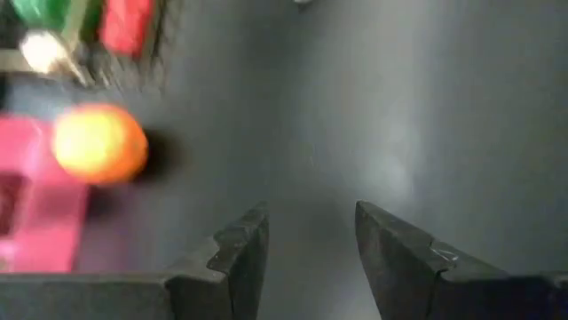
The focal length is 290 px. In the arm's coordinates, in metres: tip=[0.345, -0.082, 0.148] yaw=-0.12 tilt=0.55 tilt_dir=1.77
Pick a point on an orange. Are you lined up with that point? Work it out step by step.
Orange: pixel (99, 142)
Where the gripper would land: (331, 212)
Offset right in the image: about -0.194 m
Offset up in the image: about 0.060 m
Image right, in the arm's axes = (cos(yaw), sin(yaw)) = (cos(-0.12), sin(-0.12)) = (0.993, -0.120)
Image up, in the arm's axes = (-sin(yaw), cos(yaw)) = (0.120, 0.993)
Move = offset right * image right + offset up * image up = -0.194 * (0.993, -0.120) + 0.060 * (0.120, 0.993) = (-0.185, 0.083) m
Goal = tip + move = (0.345, -0.082) + (-0.185, 0.083) = (0.160, 0.001) m
Distance to move = sqrt((-0.185)^2 + 0.083^2) = 0.203 m
Lined up (within 0.02 m)? 0.203 >= 0.02, so no
